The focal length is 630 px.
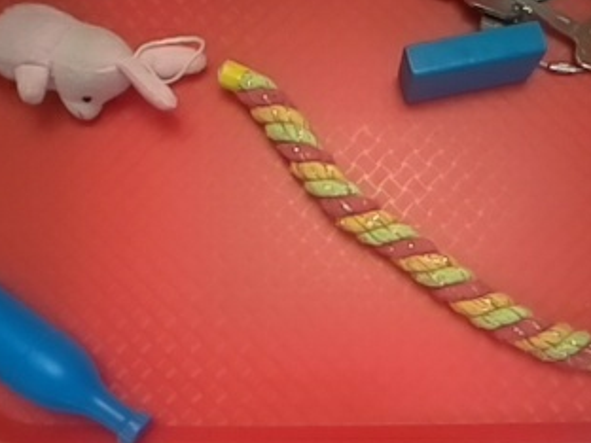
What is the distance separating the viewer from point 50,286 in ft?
0.967

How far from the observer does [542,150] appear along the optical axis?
0.954ft

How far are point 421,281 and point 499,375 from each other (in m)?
0.056

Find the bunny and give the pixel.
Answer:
(67, 55)

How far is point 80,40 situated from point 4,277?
11.2 centimetres

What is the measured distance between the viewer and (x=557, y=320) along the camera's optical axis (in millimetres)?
274

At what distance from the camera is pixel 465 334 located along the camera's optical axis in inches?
10.87

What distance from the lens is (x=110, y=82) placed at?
11.32 inches

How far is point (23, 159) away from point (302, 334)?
15.5 centimetres

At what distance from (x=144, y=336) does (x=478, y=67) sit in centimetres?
19.0

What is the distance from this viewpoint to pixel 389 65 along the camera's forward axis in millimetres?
304

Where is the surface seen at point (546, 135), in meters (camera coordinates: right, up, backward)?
(0.118, 0.042, -0.292)

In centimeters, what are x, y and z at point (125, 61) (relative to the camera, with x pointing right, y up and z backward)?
(-7.3, 6.8, -28.4)

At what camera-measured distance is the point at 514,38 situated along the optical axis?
0.897 feet

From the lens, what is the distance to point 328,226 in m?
0.290

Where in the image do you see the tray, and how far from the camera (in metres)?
(540, 207), 0.286 metres
